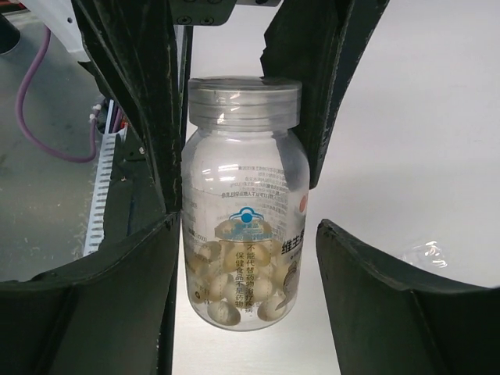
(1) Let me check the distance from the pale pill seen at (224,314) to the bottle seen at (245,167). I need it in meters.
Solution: Just about 0.06 meters.
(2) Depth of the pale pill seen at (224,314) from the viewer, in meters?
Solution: It's about 0.11 meters away.
